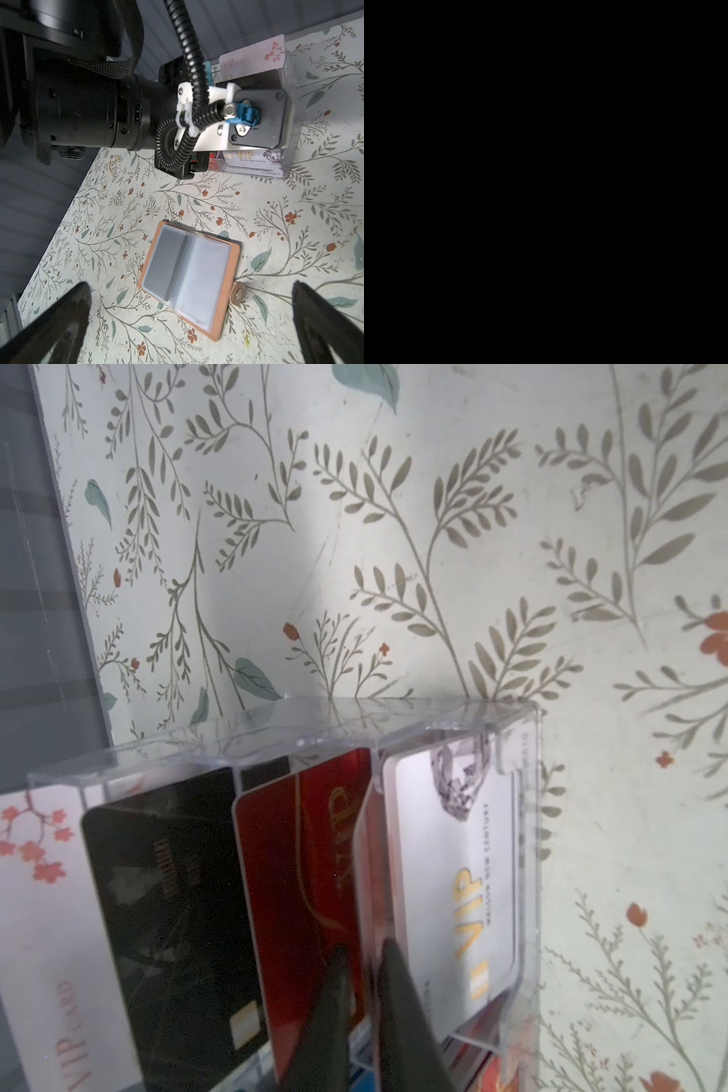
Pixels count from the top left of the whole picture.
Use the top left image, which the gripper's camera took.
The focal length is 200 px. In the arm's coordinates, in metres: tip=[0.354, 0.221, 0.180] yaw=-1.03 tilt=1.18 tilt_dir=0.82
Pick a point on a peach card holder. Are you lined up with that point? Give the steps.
Peach card holder: pixel (230, 271)
Spot straight below the gripper: (283, 315)
Error right in the picture ≈ -0.050 m
Error up in the picture ≈ 0.044 m
Picture right, in the arm's axes = (cos(yaw), sin(yaw)) = (cos(-1.03), sin(-1.03)) = (0.515, -0.857)
Picture up, in the arm's axes = (-sin(yaw), cos(yaw)) = (0.857, 0.515)
Move = error right · picture right + error up · picture up = -0.050 · (0.515, -0.857) + 0.044 · (0.857, 0.515) = (0.012, 0.066) m
Goal = tip + move = (0.354, 0.221) + (0.012, 0.066) = (0.366, 0.287) m
Length of the move = √(0.012² + 0.066²) = 0.067 m
Lined up (within 0.02 m)? 0.067 ≥ 0.02, so no
